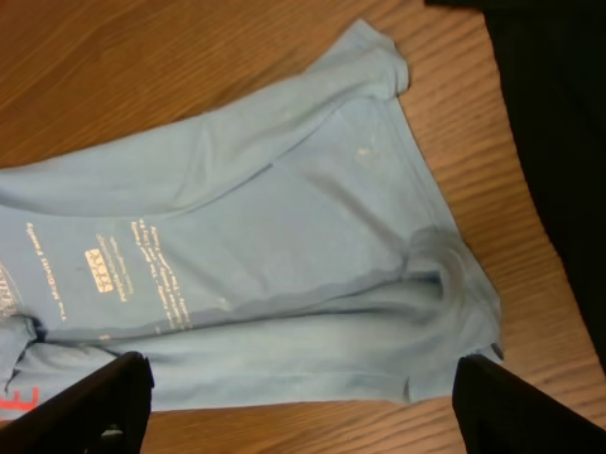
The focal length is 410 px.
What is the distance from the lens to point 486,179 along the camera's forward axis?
0.917 ft

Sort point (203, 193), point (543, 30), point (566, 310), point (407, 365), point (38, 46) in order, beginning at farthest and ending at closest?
1. point (38, 46)
2. point (203, 193)
3. point (407, 365)
4. point (566, 310)
5. point (543, 30)

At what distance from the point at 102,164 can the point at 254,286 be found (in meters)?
0.18

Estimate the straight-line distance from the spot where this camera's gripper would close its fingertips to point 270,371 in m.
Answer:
0.26

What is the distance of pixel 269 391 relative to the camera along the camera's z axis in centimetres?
34.8

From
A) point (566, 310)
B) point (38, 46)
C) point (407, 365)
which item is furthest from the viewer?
point (38, 46)

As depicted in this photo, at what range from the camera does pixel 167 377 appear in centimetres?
35.9

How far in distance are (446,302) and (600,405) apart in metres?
0.12

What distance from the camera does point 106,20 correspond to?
34.5 centimetres

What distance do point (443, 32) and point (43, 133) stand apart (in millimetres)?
356

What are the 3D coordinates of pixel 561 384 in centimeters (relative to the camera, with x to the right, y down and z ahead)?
(18.0, 11.0, 28.4)

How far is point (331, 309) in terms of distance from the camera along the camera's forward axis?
324 mm

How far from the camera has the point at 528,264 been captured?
0.917 feet

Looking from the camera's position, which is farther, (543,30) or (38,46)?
(38,46)

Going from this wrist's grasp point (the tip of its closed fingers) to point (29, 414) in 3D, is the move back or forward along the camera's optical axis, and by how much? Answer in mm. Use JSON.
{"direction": "back", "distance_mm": 33}

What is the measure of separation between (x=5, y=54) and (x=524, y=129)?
0.45 meters

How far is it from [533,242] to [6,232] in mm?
473

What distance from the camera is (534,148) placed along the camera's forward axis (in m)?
0.27

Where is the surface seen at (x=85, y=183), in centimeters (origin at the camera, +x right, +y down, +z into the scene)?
(-20.0, -4.0, 37.3)

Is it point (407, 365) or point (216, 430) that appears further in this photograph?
point (216, 430)

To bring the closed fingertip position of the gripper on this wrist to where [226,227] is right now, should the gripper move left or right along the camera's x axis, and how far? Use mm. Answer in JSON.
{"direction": "left", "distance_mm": 63}

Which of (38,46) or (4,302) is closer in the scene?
(38,46)

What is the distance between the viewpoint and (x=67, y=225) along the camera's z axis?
0.39 meters

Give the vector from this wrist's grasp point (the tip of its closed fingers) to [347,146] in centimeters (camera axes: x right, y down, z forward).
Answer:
(3.3, -9.4, 20.8)

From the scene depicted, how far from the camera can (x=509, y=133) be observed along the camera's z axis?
0.27 metres

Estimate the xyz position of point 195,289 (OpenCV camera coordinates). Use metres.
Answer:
(-0.094, 0.054, 0.355)

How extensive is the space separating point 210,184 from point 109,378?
0.891ft
